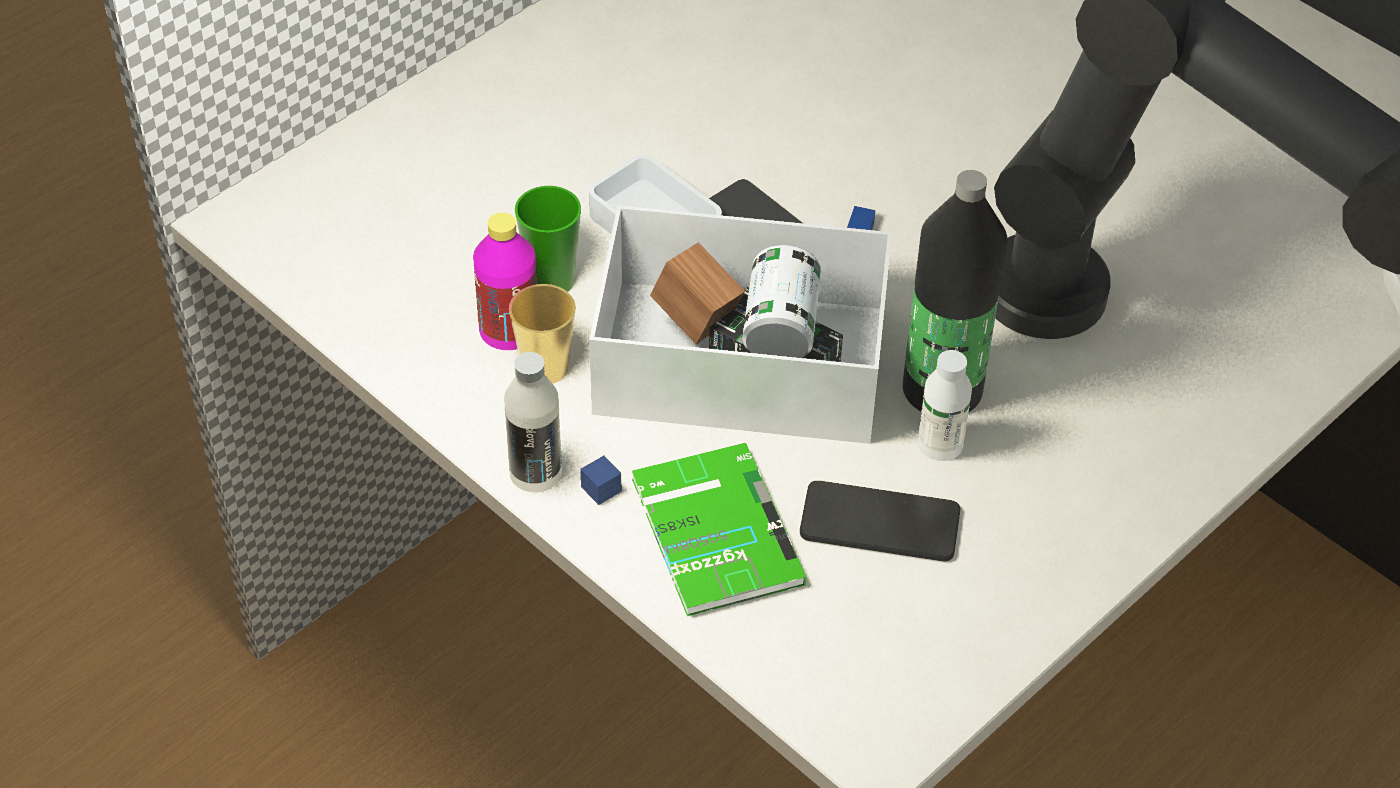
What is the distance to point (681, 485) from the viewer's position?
2452 mm

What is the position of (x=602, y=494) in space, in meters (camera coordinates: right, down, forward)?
(-0.101, 0.104, 2.443)

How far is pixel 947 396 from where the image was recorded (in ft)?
7.955

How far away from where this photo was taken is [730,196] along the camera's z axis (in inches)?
108.03

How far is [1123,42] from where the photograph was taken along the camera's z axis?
7.468 ft

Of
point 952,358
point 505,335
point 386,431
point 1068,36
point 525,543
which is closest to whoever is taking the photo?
point 952,358

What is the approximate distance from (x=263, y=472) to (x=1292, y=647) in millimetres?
1486

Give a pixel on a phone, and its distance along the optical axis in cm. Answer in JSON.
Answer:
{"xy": [880, 520], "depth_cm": 243.3}

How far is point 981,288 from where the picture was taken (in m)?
2.391

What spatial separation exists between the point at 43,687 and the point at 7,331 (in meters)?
0.703

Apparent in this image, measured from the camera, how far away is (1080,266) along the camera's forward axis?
2583 millimetres

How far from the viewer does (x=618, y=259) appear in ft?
8.523

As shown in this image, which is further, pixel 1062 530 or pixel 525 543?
pixel 525 543

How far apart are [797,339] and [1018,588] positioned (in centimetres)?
34.3

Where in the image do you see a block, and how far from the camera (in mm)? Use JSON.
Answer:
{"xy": [601, 480], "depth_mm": 2434}

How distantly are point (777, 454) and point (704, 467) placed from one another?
0.085m

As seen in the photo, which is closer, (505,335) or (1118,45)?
(1118,45)

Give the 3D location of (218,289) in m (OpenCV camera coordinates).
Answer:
(-0.580, -0.126, 2.840)

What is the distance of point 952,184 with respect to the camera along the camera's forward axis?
9.104ft
